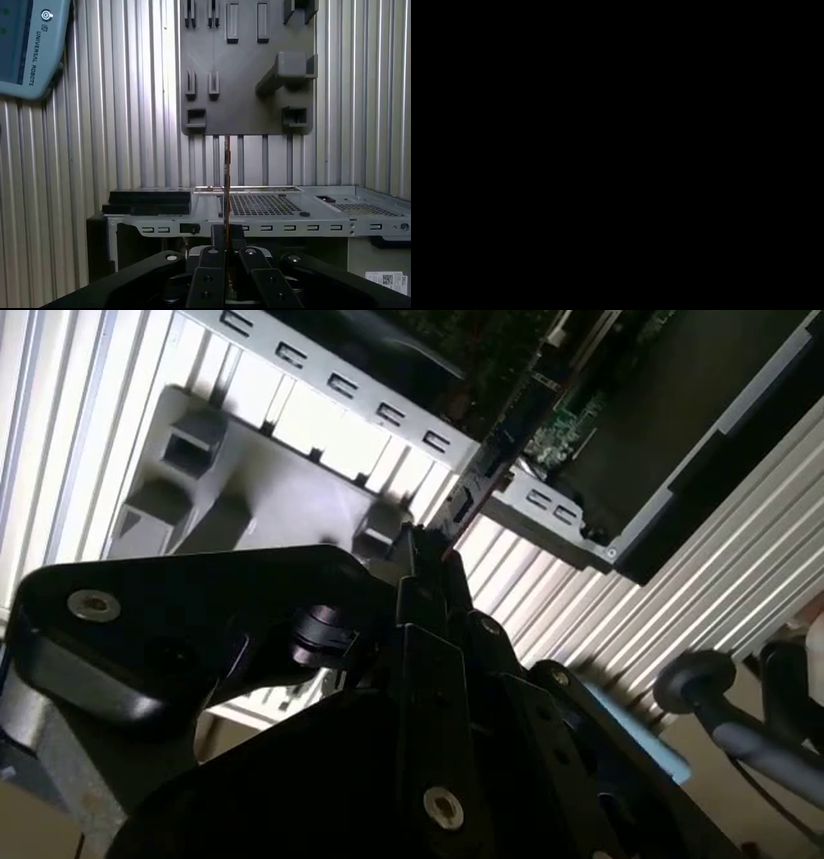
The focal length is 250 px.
How far from the camera would you say the open computer case @ (257,209) is? Use a full sentence. The depth of the open computer case @ (257,209) is 276 millimetres.
In terms of distance from the camera, by what margin does the teach pendant @ (26,46) exceed the spot at (159,216)? Use a full sentence. Measured from the camera, the teach pendant @ (26,46) sits behind the spot at (159,216) by 120 millimetres.
How far are the open computer case @ (257,209) and the teach pendant @ (26,46) from each other? Use a full sentence. The 3D distance between the open computer case @ (257,209) and the teach pendant @ (26,46) comes to 400 millimetres.
The spot at (184,70) is how far from the camera? Use a full sentence. The distance between the lens and the spot at (184,70) is 393 millimetres.
The spot at (275,78) and the spot at (138,50): which one is nearer to the camera? Use a full sentence. Of the spot at (275,78) and the spot at (138,50), nearest the camera position is the spot at (275,78).
I need the actual distance from the spot at (138,50) to the spot at (159,216), not the on-screen one. Use a full sentence. From the spot at (138,50) to the spot at (159,216) it is 280 millimetres.
The spot at (1,147) from the spot at (184,70), distance? Use a full sentence. The segment joining the spot at (1,147) and the spot at (184,70) has a length of 326 millimetres.
what is distance of the spot at (51,12) to the camera
Use a full sentence. The spot at (51,12) sits 360 millimetres from the camera.
